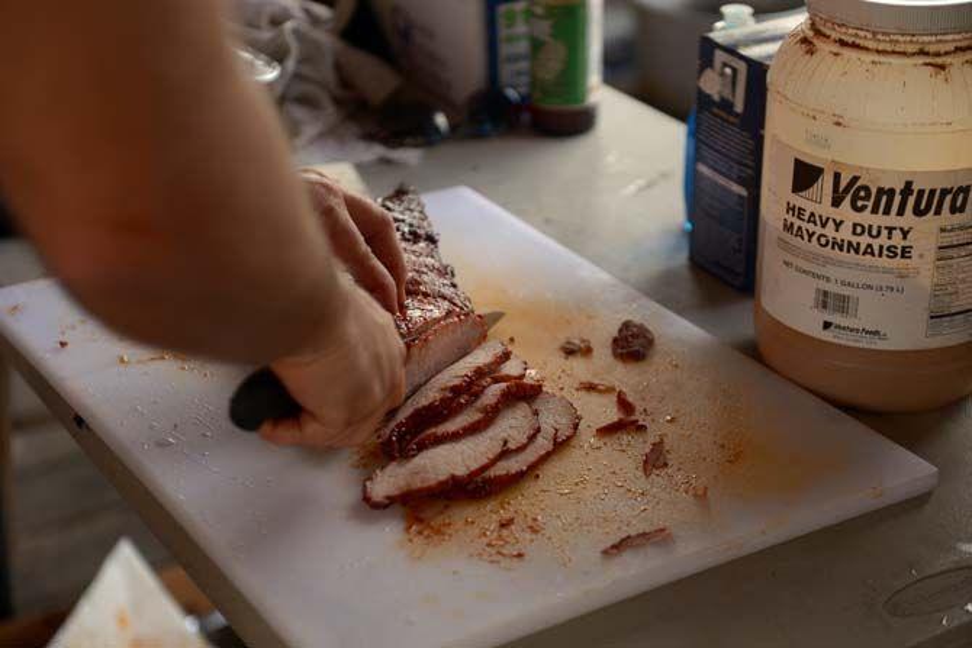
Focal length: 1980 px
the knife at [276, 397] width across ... 3.7 centimetres.
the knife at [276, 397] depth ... 135.8 centimetres.
